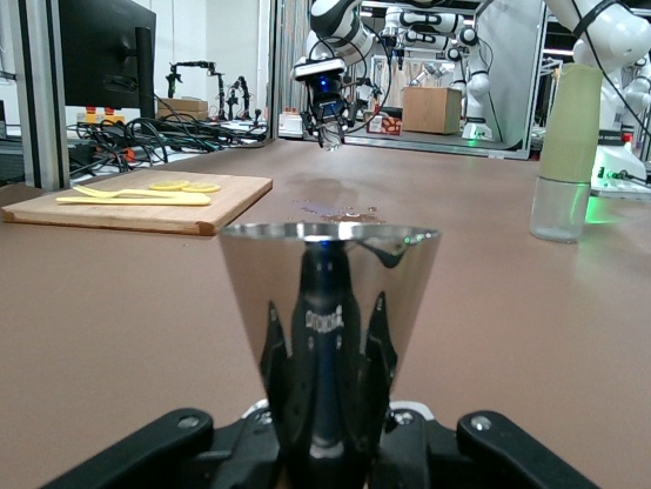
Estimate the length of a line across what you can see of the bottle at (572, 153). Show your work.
Actual size ≈ 6.5 cm
Endpoints: (543, 148), (594, 157)
Size in the image = √((594 − 543)² + (157 − 148)²) = 52 px
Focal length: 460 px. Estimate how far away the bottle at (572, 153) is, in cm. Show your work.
Depth = focal length × actual size / size in the image = 460 × 6.5 / 52 = 57.5 cm
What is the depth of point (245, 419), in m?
0.119
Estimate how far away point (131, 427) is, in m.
0.219
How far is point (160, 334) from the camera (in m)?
0.305
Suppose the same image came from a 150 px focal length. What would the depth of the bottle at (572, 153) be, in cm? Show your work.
Depth = focal length × actual size / size in the image = 150 × 6.5 / 52 = 18.8 cm
